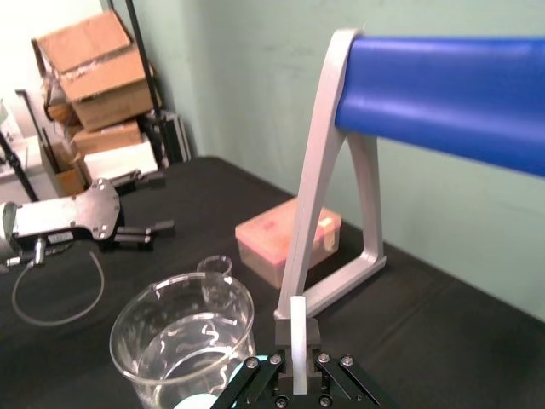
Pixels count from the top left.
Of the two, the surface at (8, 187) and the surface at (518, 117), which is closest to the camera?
The surface at (518, 117)

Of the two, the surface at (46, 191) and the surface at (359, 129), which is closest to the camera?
The surface at (359, 129)

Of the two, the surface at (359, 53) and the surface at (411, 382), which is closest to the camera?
The surface at (359, 53)

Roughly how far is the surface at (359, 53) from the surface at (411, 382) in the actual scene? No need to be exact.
0.28 m

